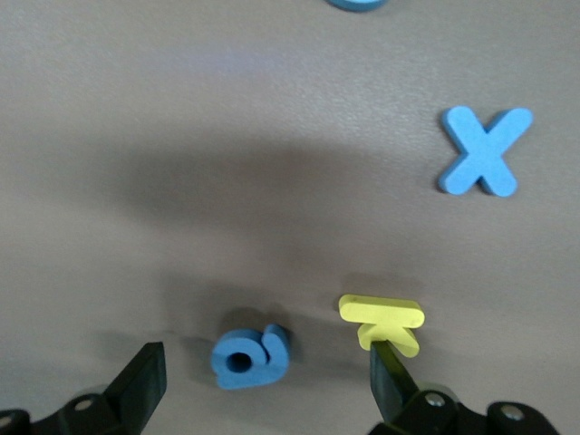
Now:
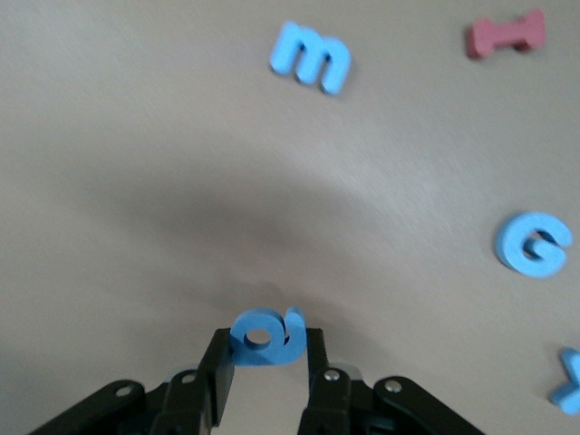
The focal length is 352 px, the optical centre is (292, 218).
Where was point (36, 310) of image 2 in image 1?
out of view
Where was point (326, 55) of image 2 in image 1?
out of view
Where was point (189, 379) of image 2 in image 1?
on the gripper
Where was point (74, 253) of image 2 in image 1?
out of view
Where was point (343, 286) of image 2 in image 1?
[127, 96]
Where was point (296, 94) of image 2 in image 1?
out of view
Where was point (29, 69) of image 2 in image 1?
out of view
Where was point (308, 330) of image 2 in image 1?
on the gripper
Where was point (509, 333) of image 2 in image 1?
[365, 107]
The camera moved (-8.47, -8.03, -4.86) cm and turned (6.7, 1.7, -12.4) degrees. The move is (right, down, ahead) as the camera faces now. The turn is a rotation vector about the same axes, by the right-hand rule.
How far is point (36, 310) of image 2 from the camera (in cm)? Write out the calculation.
Match in image 1: out of view, so can't triangulate
Estimated depth: about 19.6 cm
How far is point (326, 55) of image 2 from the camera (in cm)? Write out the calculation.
Match in image 1: out of view, so can't triangulate
Estimated depth: about 17.5 cm
